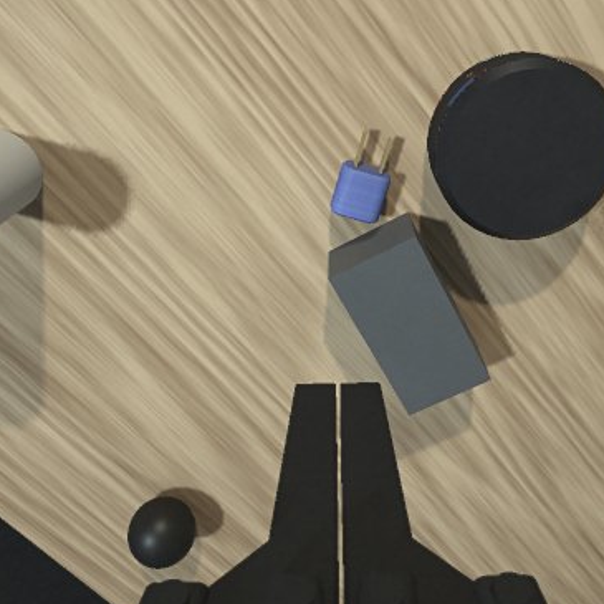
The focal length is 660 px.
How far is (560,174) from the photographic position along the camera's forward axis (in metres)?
0.288

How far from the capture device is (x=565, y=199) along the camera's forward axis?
29.3cm

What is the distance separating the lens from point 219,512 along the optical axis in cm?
43.2

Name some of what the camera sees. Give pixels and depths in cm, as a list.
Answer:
- can [523,144]: 28.3 cm
- block [406,315]: 32.4 cm
- charger [361,187]: 31.2 cm
- ball [161,532]: 39.5 cm

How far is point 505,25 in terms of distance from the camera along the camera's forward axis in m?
0.292

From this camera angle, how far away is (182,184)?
1.100ft

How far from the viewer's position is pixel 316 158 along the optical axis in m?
0.326

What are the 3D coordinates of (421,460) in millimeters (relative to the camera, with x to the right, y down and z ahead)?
(73, 96, 408)

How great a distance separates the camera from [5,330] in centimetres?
37.9

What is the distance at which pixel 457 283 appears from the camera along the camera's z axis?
0.354 m

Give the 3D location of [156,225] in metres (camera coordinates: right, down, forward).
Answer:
(-0.076, -0.040, 0.346)
